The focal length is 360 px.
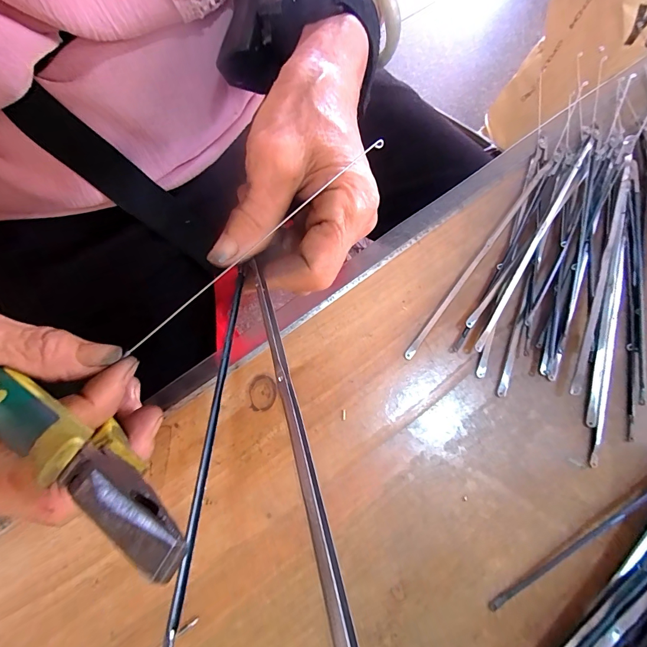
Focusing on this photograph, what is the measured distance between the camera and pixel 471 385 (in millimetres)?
218

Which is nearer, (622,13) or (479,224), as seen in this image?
(479,224)

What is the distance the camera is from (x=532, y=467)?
0.21m

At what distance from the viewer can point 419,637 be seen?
0.19 meters

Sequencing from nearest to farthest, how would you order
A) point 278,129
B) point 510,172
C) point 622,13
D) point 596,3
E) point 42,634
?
point 278,129 < point 42,634 < point 510,172 < point 622,13 < point 596,3

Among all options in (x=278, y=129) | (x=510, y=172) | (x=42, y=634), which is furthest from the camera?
(x=510, y=172)

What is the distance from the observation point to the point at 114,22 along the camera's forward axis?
19.7 cm

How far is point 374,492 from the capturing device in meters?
0.20

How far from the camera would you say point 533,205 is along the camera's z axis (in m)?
0.24

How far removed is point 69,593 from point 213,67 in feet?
1.07

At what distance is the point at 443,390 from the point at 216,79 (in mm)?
266

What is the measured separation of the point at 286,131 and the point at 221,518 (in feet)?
0.66

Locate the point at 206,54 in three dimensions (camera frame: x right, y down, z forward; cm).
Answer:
(-8.0, -18.7, 24.5)

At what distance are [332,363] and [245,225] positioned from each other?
9.8 centimetres

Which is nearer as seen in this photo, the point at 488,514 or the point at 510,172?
the point at 488,514

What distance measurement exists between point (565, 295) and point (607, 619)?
0.559 feet

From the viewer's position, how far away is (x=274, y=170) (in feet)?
0.53

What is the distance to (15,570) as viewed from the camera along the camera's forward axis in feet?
0.64

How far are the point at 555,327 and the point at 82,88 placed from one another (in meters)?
0.32

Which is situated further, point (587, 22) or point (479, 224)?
point (587, 22)

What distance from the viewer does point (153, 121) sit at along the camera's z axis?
242mm

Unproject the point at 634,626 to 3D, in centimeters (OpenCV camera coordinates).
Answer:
(15.1, 14.6, 17.4)

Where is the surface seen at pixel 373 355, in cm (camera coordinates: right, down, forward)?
(3.2, 1.9, 22.4)
